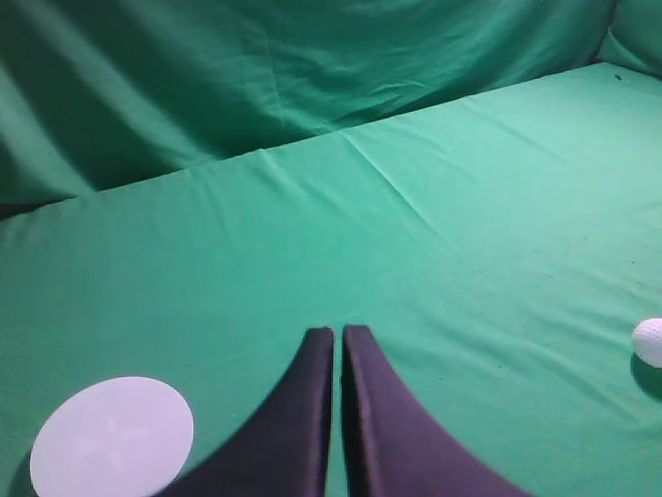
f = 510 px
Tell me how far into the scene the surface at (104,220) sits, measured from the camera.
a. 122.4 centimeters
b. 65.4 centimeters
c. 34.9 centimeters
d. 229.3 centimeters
b
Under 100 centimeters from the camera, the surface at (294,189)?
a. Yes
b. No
a
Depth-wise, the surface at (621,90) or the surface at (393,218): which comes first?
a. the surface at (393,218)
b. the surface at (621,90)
a
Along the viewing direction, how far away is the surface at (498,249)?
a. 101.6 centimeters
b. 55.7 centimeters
b
